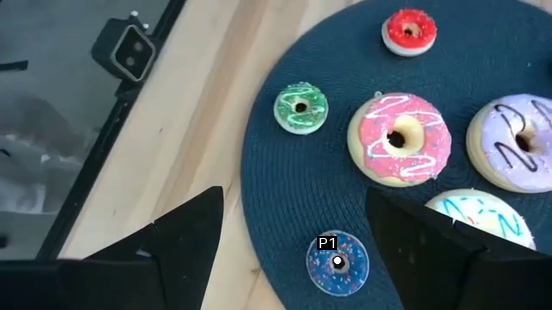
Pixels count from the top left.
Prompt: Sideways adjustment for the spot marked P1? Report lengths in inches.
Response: right: 1.7 inches

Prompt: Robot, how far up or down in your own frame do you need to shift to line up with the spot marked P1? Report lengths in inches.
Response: down: 4.3 inches

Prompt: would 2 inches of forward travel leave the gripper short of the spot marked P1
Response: yes

